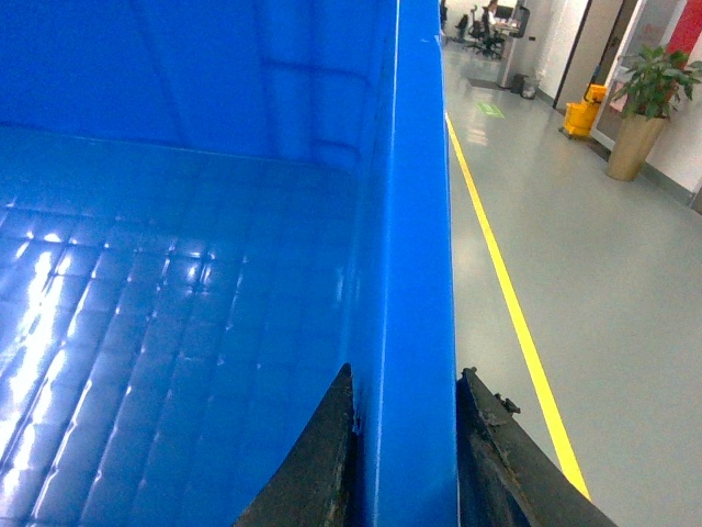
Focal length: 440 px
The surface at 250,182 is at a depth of 29.2 centimeters.
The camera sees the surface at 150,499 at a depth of 19.8 centimeters.
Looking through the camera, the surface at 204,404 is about 22.3 centimeters away.
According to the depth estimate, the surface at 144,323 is 24.3 centimeters from the camera.
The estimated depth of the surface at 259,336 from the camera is 24.3 centimeters.
